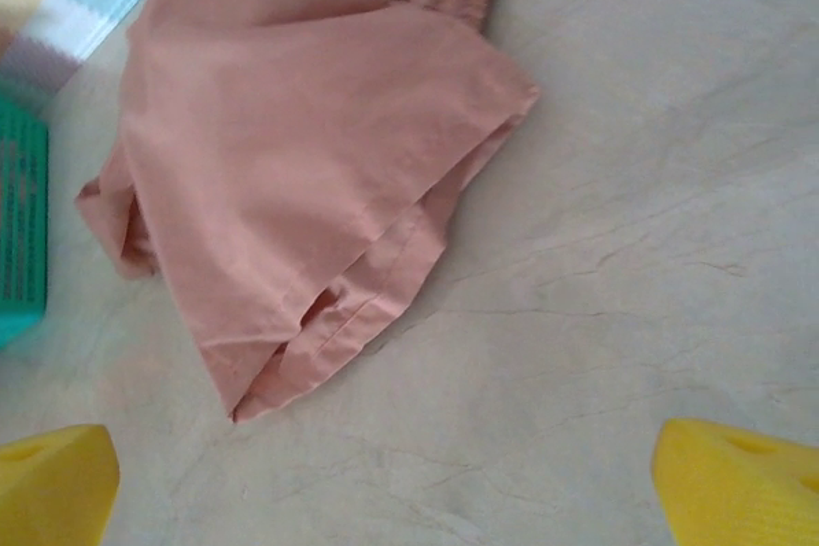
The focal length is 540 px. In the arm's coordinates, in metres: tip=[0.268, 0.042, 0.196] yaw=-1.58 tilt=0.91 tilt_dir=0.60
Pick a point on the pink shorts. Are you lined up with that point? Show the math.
Pink shorts: pixel (298, 150)
Where the gripper would land, going straight down: (633, 406)
Error right in the picture ≈ -0.135 m
Error up in the picture ≈ 0.134 m
Picture right, in the arm's axes = (cos(yaw), sin(yaw)) = (cos(-1.58), sin(-1.58)) = (-0.009, -1.000)
Picture up, in the arm's axes = (-sin(yaw), cos(yaw)) = (1.000, -0.009)
Move = error right * picture right + error up * picture up = -0.135 * (-0.009, -1.000) + 0.134 * (1.000, -0.009) = (0.135, 0.134) m
Target = tip + move = (0.268, 0.042) + (0.135, 0.134) = (0.403, 0.176) m
Length of the move = sqrt(0.135^2 + 0.134^2) = 0.190 m
Lined up (within 0.02 m)? 0.190 >= 0.02, so no
